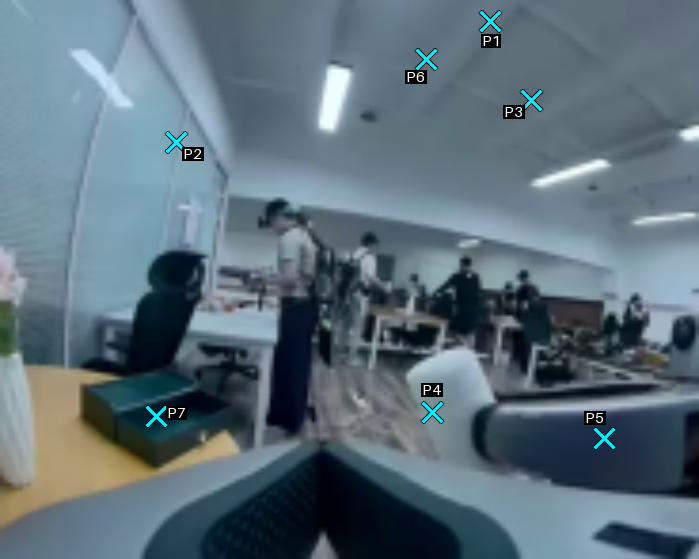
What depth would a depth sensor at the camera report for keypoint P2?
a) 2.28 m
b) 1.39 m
a
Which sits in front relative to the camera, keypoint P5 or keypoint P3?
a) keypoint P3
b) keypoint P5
b
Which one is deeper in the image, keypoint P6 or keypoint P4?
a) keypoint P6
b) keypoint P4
a
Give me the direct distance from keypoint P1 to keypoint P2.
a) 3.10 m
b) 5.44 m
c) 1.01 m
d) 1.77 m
a
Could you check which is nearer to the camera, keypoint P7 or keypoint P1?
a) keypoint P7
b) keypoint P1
a
